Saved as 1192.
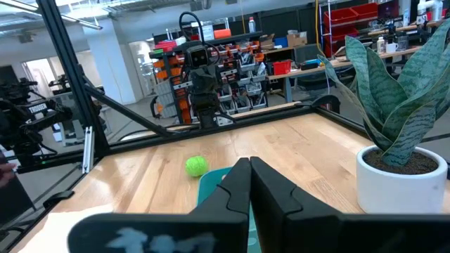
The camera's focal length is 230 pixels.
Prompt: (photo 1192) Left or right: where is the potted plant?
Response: Right.

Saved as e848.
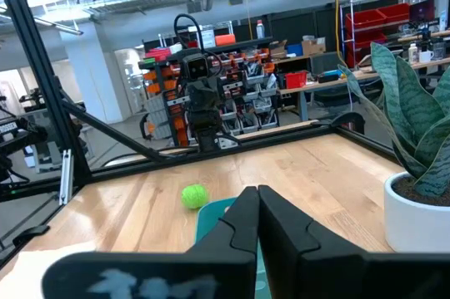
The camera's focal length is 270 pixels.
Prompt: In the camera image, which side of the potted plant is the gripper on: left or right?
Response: Left.

